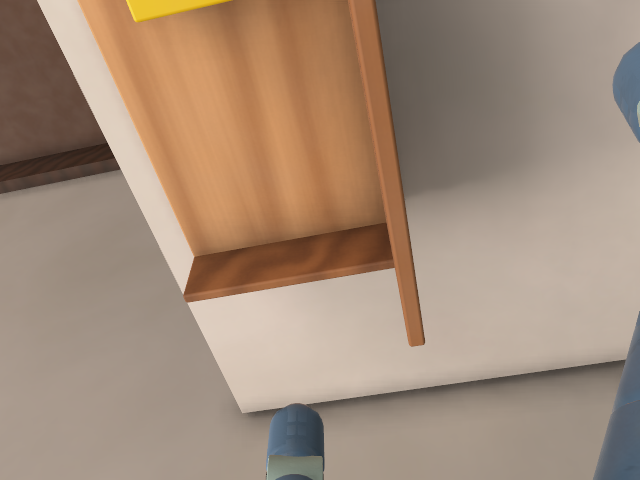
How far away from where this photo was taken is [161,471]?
600 millimetres

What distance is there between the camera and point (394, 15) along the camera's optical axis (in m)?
0.365

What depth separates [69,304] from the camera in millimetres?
885

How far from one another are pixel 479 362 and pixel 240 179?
1.118 feet

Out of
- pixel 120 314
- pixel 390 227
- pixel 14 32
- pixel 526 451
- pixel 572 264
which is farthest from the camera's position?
pixel 14 32

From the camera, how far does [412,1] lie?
36.0 centimetres

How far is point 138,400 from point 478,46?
0.572 meters

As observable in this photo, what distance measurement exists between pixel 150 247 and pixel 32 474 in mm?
425

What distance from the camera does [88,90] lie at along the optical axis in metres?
0.395

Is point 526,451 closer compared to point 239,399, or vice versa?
point 526,451

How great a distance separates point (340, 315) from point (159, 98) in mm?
275

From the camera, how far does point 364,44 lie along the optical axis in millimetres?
219

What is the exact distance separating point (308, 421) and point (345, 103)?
234 mm

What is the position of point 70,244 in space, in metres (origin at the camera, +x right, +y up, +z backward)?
(-0.477, -0.009, -1.038)

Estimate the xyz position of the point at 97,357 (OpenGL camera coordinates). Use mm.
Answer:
(-315, -166, -769)

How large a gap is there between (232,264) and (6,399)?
1.731 ft

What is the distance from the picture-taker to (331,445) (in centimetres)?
58.0

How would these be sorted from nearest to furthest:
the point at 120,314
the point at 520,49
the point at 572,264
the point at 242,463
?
1. the point at 520,49
2. the point at 572,264
3. the point at 242,463
4. the point at 120,314

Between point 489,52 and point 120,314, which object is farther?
point 120,314

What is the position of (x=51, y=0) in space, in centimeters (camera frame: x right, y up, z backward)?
(-17.7, 15.8, -35.8)

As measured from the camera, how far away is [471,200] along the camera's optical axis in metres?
0.454

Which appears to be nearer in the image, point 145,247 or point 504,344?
point 504,344

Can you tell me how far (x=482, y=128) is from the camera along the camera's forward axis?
0.415 m
